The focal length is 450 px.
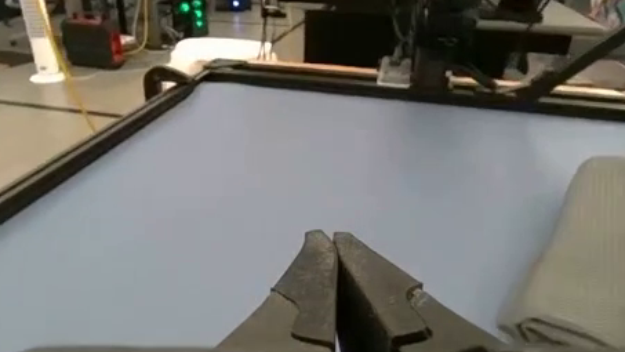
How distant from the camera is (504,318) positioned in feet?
0.939

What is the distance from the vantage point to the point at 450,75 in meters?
0.682

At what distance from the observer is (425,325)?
64 millimetres

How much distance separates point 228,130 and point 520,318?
15.41 inches

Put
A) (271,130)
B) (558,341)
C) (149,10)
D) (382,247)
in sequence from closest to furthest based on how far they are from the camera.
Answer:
1. (558,341)
2. (382,247)
3. (271,130)
4. (149,10)

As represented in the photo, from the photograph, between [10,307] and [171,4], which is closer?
[10,307]

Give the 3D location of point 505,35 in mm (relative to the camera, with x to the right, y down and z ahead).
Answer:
(393, -287, 932)

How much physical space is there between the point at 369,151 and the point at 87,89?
276.8 centimetres

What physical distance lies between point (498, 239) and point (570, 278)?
0.296 ft

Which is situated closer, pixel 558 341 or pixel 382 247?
pixel 558 341

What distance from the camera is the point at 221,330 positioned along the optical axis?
0.275 m

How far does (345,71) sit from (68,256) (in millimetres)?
537

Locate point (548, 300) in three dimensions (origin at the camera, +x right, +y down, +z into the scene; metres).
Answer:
(0.142, 0.075, 0.272)

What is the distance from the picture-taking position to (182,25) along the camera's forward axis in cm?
357.8

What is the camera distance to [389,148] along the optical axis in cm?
52.8

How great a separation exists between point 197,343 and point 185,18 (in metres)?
3.682

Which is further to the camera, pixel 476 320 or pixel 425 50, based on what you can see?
pixel 425 50

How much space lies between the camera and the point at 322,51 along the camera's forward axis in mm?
1467

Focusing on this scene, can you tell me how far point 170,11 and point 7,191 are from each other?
11.568 ft

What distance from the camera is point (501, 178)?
1.553 ft

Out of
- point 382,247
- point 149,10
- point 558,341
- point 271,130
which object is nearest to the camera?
point 558,341

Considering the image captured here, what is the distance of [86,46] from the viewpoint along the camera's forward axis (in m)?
3.001

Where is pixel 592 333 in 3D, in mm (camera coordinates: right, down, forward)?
(155, 87, 251)
